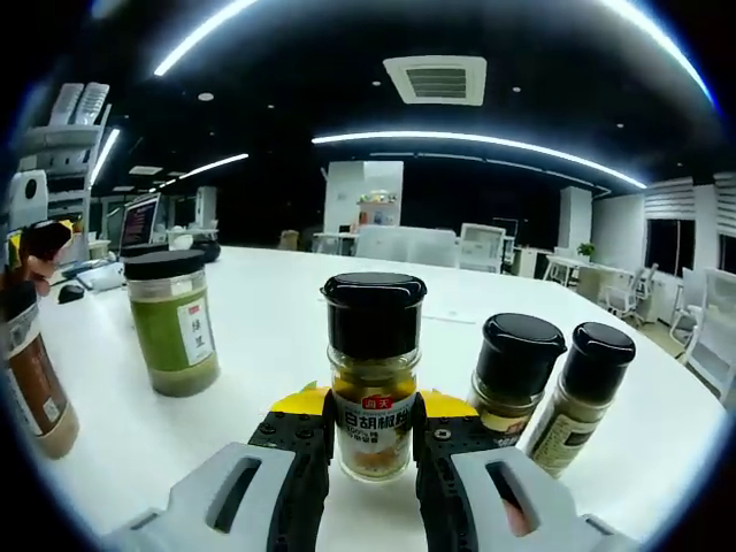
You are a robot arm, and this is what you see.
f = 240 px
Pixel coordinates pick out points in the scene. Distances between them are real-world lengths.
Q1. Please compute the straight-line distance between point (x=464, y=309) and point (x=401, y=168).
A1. 400.2 cm

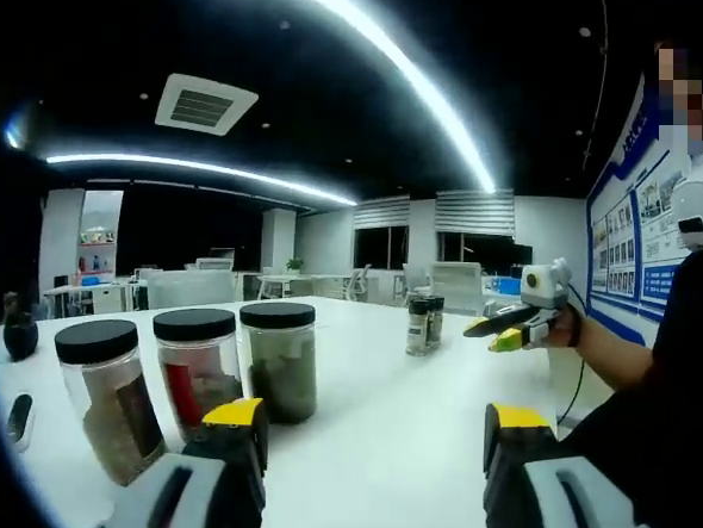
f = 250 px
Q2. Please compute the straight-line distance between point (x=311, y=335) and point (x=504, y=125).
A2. 308.7 cm

